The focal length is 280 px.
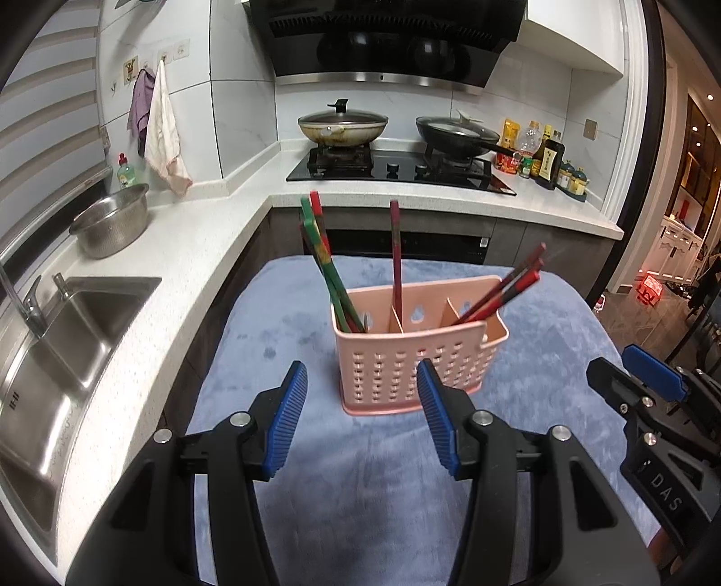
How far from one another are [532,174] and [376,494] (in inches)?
52.21

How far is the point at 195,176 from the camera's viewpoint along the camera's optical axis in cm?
66.9

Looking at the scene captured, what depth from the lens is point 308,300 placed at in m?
0.473

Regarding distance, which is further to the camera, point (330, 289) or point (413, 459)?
point (413, 459)

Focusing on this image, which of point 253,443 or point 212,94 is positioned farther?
point 212,94

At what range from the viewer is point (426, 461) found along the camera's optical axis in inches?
10.38

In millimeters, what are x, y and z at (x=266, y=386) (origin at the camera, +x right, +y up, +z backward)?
(-126, -125, -340)

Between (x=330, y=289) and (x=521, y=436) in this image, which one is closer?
(x=521, y=436)

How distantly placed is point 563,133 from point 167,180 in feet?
5.815

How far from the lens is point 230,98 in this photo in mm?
620

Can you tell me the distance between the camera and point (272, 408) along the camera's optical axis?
8.4cm

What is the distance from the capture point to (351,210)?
2.497ft

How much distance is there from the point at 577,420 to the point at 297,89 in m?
1.420

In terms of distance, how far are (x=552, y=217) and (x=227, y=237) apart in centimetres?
94.4

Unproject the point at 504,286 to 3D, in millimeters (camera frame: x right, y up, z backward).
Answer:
(126, 5, -220)

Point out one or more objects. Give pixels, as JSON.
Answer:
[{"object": "pink perforated plastic caddy", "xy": [416, 355]}]

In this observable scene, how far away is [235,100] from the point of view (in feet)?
2.146

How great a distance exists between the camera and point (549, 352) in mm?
366
